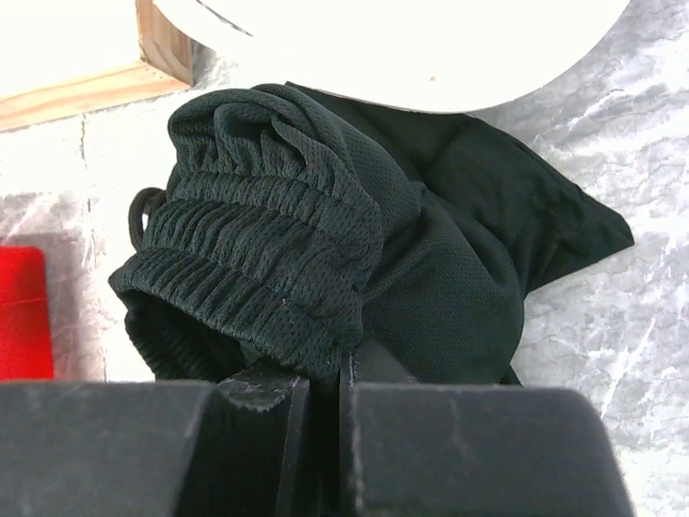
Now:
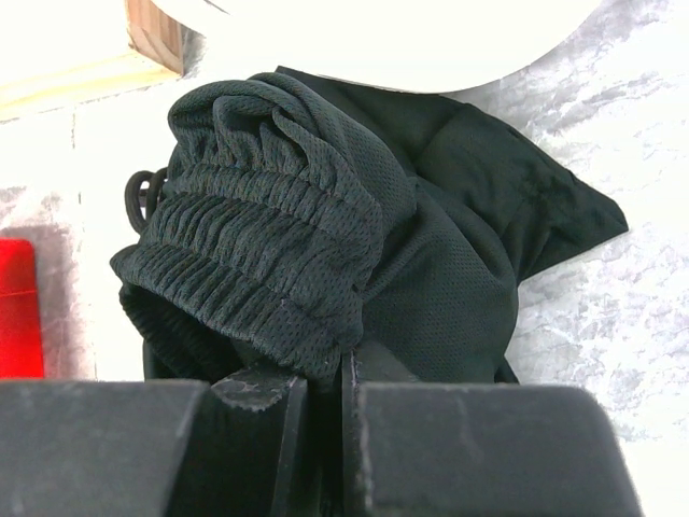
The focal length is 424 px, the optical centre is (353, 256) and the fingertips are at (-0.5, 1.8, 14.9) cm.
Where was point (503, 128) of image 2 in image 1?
[511, 142]
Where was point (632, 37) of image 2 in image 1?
[639, 53]
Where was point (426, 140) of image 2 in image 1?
[436, 155]
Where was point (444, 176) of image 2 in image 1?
[452, 190]
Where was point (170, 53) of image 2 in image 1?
[180, 64]
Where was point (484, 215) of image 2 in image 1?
[492, 228]
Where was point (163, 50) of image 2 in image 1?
[173, 61]
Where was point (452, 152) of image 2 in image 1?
[461, 166]
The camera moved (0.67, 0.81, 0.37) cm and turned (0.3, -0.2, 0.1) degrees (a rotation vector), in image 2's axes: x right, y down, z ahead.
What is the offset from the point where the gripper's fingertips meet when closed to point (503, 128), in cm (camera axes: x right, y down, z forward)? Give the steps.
Same point in image 1: (511, 142)
Lens distortion: small
Without the rotation = (511, 142) rotated by (-0.3, 0.2, -0.1) degrees = (512, 144)
Shift in y = 144 - 128 = 16 px
Pixels from centre = 144 - 256 = -112 px
Depth = (focal length * move down - pixels from centre * move ahead) / shift = (424 * 0.81 - (-112) * 0.37) / 16 = (343.44 - (-41.44)) / 16 = 384.88 / 16 = 24.1 cm
Right of the camera = (x - centre x) * depth / focal length = (503 - 353) * 24.1 / 424 = 8.5 cm
Down from the camera = (y - centre y) * depth / focal length = (128 - 256) * 24.1 / 424 = -7.3 cm
From the fingertips = (right, down, depth) - fingertips = (8.5, -7.3, 24.1) - (-0.5, 1.8, 14.9) = (9.0, -9.1, 9.2) cm
If I closed now, would that point be between the fingertips? no
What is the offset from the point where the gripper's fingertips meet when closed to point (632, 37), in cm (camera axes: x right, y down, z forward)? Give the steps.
Same point in image 1: (639, 53)
Lens distortion: small
Without the rotation = (639, 53) rotated by (-0.3, 0.2, -0.1) degrees = (640, 55)
Shift in y = 55 - 37 = 18 px
Pixels from centre = 55 - 256 = -201 px
Depth = (focal length * move down - pixels from centre * move ahead) / shift = (424 * 0.81 - (-201) * 0.37) / 18 = (343.44 - (-74.37)) / 18 = 417.81 / 18 = 23.2 cm
Right of the camera ~ 15.5 cm
Down from the camera ~ -12.2 cm
From the fingertips = (right, down, depth) - fingertips = (15.5, -12.2, 23.2) - (-0.5, 1.8, 14.9) = (16.0, -14.0, 8.3) cm
If I closed now, would that point be between the fingertips? no
